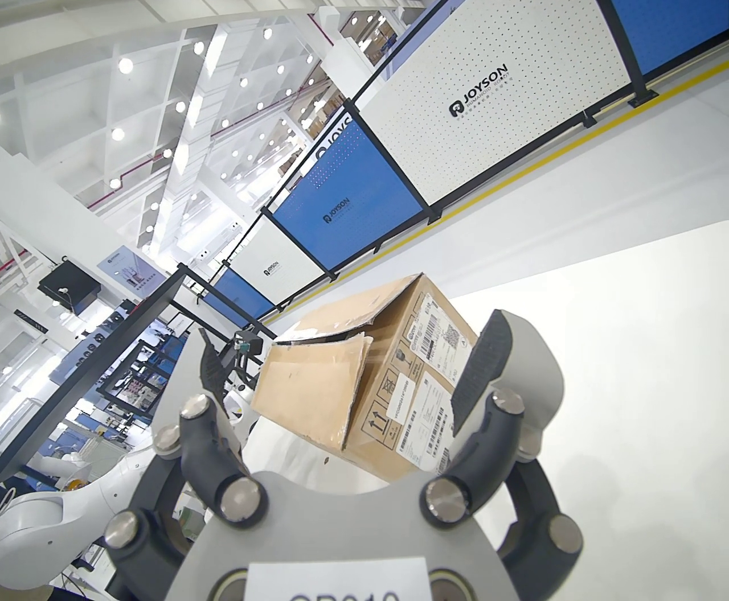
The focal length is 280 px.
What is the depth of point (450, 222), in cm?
217.2
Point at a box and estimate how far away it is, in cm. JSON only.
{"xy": [390, 338], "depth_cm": 32.1}
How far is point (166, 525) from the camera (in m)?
0.068
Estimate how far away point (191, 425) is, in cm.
7.5
